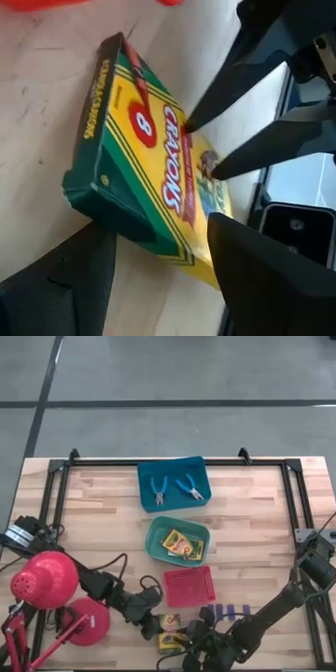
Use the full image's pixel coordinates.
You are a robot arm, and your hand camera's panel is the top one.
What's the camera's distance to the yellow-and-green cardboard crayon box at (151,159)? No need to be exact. 108 mm.
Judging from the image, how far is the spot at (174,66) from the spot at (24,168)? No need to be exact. 94 mm.
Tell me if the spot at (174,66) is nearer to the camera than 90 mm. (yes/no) No.
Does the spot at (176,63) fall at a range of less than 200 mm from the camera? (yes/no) Yes.
